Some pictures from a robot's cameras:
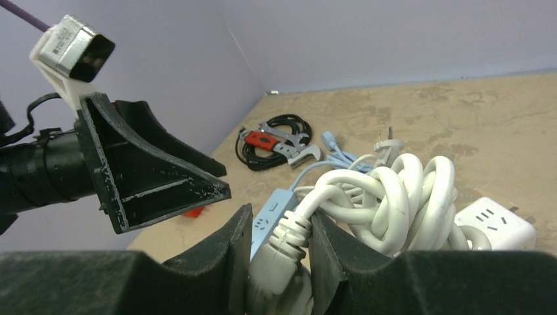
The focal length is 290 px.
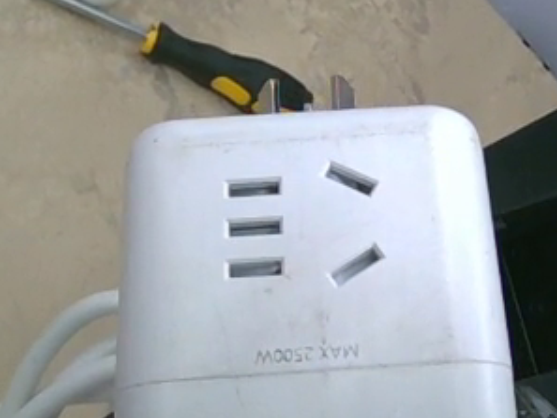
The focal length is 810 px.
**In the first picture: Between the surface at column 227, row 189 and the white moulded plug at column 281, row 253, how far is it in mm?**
129 mm

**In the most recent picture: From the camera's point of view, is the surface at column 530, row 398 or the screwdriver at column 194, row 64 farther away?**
the screwdriver at column 194, row 64

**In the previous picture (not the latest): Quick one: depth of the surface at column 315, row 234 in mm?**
115 mm

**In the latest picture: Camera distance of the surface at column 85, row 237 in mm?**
395 mm

